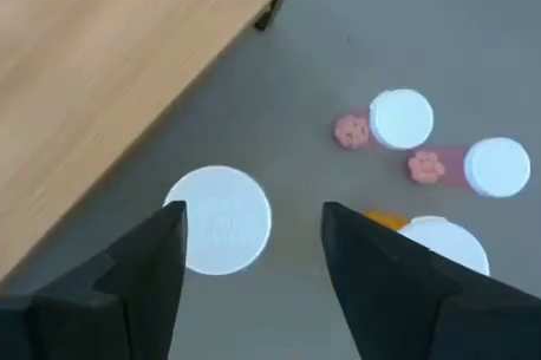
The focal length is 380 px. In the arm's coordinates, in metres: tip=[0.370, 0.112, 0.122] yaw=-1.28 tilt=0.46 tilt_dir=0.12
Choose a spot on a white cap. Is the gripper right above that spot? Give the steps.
White cap: pixel (229, 214)
Where the gripper would land: (234, 209)
Error right in the image ≈ -0.002 m
Error up in the image ≈ -0.003 m
Image right, in the arm's axes = (cos(yaw), sin(yaw)) = (cos(-1.28), sin(-1.28)) = (0.287, -0.958)
Image up, in the arm's axes = (-sin(yaw), cos(yaw)) = (0.958, 0.287)
Move = error right × image right + error up × image up = -0.002 × (0.287, -0.958) + (-0.003) × (0.958, 0.287) = (-0.003, 0.001) m
New position = tip + move = (0.370, 0.112) + (-0.003, 0.001) = (0.367, 0.113) m
Distance to move = √((-0.003)² + 0.001²) = 0.003 m
Lined up (within 0.02 m)? 0.003 < 0.02, so yes
